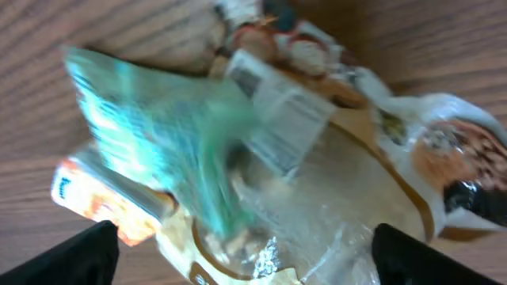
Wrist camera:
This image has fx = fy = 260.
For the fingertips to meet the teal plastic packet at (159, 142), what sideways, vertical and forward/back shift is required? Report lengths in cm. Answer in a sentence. The fingertips will meet the teal plastic packet at (159, 142) after a gripper-frame move of 4.8 cm left, 1.5 cm up and 5.0 cm forward.
